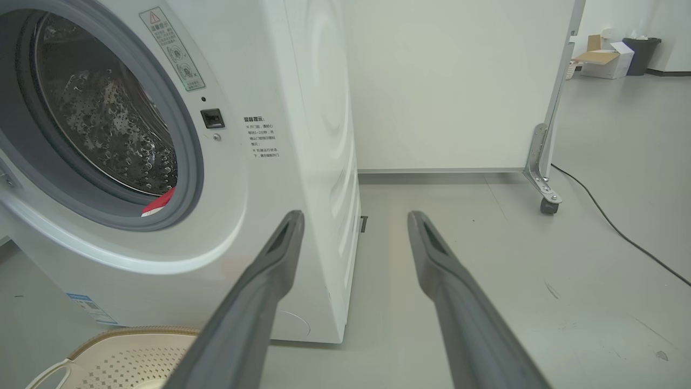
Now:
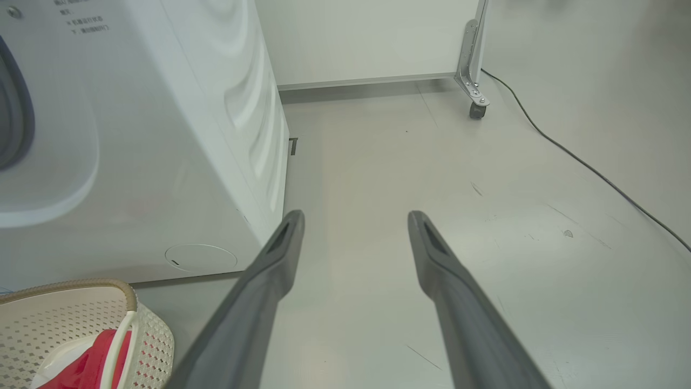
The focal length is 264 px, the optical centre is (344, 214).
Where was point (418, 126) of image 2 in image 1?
[486, 216]
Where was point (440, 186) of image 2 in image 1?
[511, 281]
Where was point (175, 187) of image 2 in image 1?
hidden
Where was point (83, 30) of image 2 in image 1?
[261, 155]
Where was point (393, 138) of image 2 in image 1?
[460, 225]
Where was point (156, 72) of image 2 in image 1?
[301, 184]
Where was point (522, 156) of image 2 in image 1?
[602, 259]
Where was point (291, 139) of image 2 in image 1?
[362, 217]
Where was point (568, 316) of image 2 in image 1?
out of view
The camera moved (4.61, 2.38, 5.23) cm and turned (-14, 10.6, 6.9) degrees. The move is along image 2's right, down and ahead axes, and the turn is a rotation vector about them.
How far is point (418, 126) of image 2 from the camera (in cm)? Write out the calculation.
In image 1: (486, 216)
Lens distortion: small
Corrected for the turn = (486, 216) rotated by (14, -10.6, -6.9) degrees = (427, 139)
Shift in y = 139 - 126 = 13 px
Pixels from centre = 139 - 214 = -75 px
Depth = (focal length * move down - pixels from centre * move ahead) / shift = (264 * 2.38 - (-75) * 5.23) / 13 = (628.32 - (-392.25)) / 13 = 1020.57 / 13 = 78.5 cm
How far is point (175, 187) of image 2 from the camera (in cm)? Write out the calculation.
In image 1: hidden, so can't triangulate
Depth by eye: about 30.7 cm
